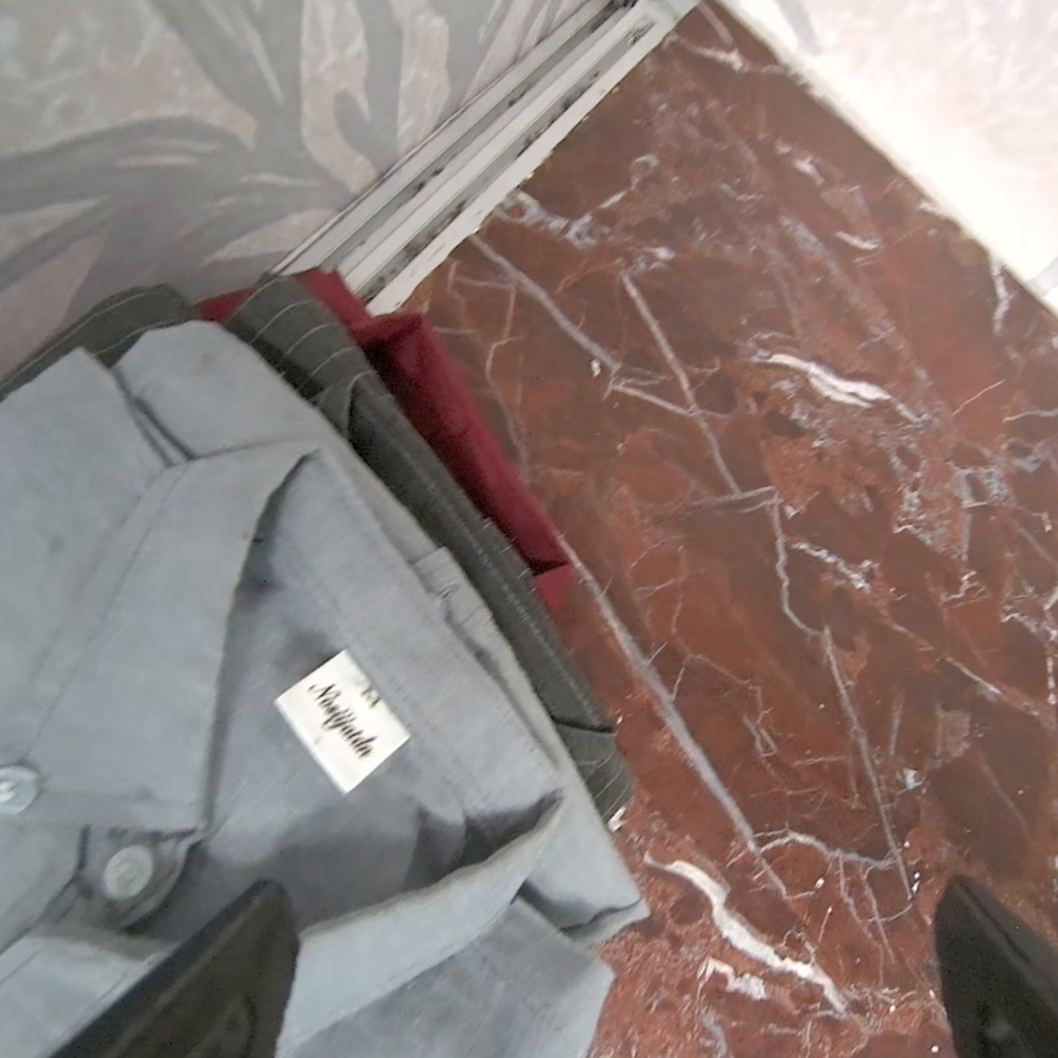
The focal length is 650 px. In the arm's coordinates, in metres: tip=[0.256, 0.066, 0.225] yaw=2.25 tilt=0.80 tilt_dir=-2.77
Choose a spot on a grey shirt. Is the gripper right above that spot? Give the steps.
Grey shirt: at (47, 627)
Spot straight below the gripper: (493, 835)
Error right in the picture ≈ -0.132 m
Error up in the picture ≈ 0.058 m
Picture right, in the arm's axes = (cos(yaw), sin(yaw)) = (cos(2.25), sin(2.25)) = (-0.628, 0.778)
Picture up, in the arm's axes = (-sin(yaw), cos(yaw)) = (-0.778, -0.628)
Move = error right × picture right + error up × picture up = -0.132 × (-0.628, 0.778) + 0.058 × (-0.778, -0.628) = (0.038, -0.139) m
New position = tip + move = (0.256, 0.066) + (0.038, -0.139) = (0.294, -0.073) m
Distance to move = √(0.038² + (-0.139)²) = 0.144 m
Lined up (within 0.02 m)? 0.144 ≥ 0.02, so no
